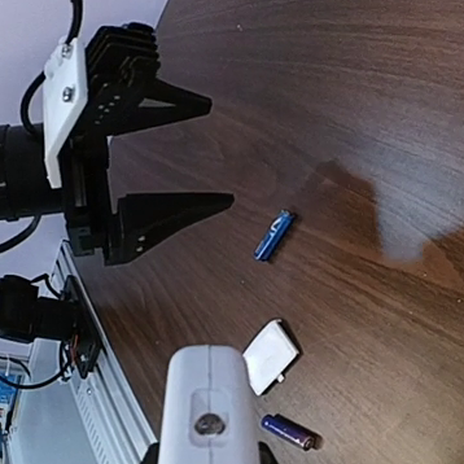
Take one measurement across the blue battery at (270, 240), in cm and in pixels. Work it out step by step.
Actual size ≈ 4.2 cm
Endpoints: (259, 259), (289, 212)
Apparent size = √((289 − 259)² + (259 − 212)²) = 56 px
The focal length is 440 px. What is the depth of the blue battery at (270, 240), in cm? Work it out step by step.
Distance = focal length × actual size ÷ apparent size = 440 × 4.2 ÷ 56 = 33.0 cm
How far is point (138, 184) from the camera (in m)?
0.569
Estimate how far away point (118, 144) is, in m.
0.670
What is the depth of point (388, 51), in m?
0.269
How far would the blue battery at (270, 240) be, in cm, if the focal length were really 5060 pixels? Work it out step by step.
Distance = focal length × actual size ÷ apparent size = 5060 × 4.2 ÷ 56 = 379.5 cm
